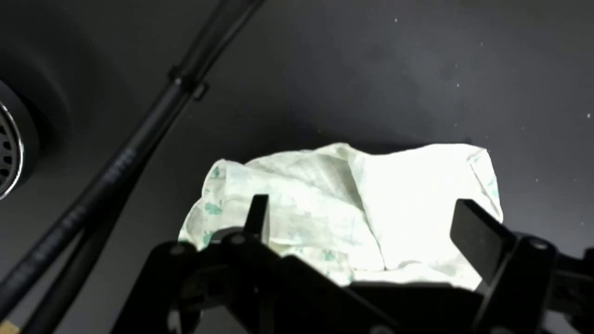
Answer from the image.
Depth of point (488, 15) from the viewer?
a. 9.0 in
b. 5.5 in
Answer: a. 9.0 in
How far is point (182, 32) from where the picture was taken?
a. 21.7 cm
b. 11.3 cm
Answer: a. 21.7 cm
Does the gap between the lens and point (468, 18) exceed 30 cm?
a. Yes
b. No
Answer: b. No
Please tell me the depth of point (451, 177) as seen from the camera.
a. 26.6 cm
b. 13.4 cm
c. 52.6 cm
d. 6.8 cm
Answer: a. 26.6 cm
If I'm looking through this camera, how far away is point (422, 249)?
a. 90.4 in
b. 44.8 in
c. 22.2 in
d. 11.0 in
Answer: d. 11.0 in
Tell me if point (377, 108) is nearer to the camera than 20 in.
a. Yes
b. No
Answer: a. Yes
